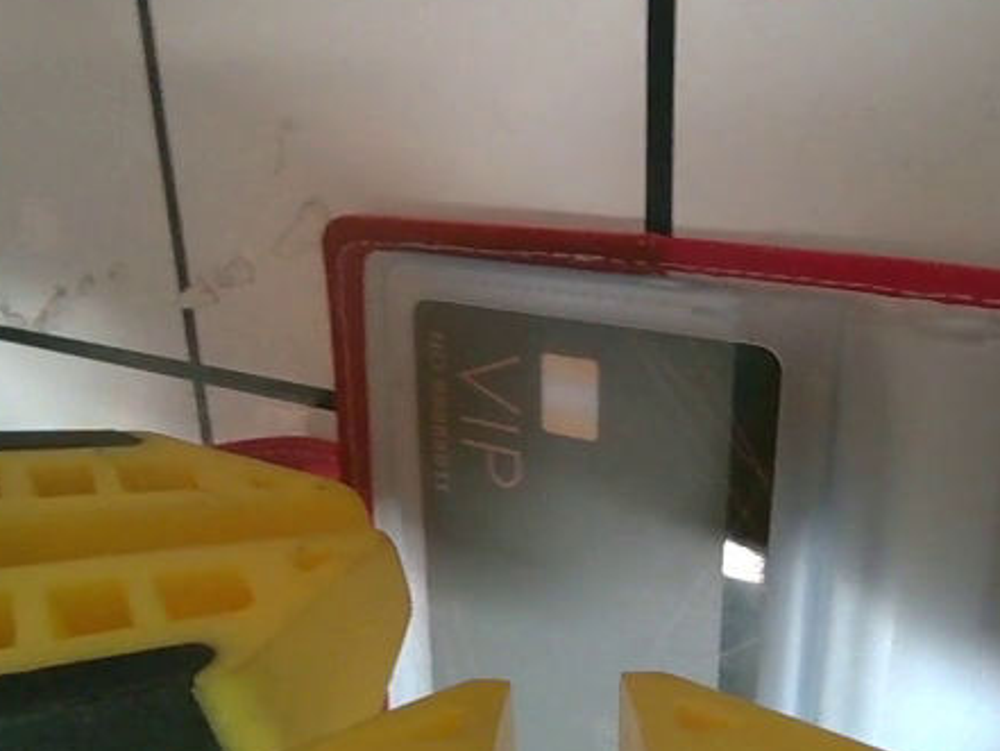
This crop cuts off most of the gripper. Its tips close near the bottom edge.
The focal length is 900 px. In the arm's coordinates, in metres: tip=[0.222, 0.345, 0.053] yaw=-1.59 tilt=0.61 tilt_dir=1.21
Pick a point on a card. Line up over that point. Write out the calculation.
Card: pixel (590, 500)
Going straight down, the gripper lands at: (692, 599)
Offset right in the picture ≈ -0.014 m
Offset up in the picture ≈ 0.012 m
Picture right, in the arm's axes = (cos(yaw), sin(yaw)) = (cos(-1.59), sin(-1.59)) = (-0.019, -1.000)
Picture up, in the arm's axes = (-sin(yaw), cos(yaw)) = (1.000, -0.019)
Move = offset right * picture right + offset up * picture up = -0.014 * (-0.019, -1.000) + 0.012 * (1.000, -0.019) = (0.012, 0.014) m
Goal = tip + move = (0.222, 0.345) + (0.012, 0.014) = (0.234, 0.359) m
Length of the move = sqrt(0.012^2 + 0.014^2) = 0.018 m
Lined up before the move (within 0.02 m)? 0.018 < 0.02, so yes
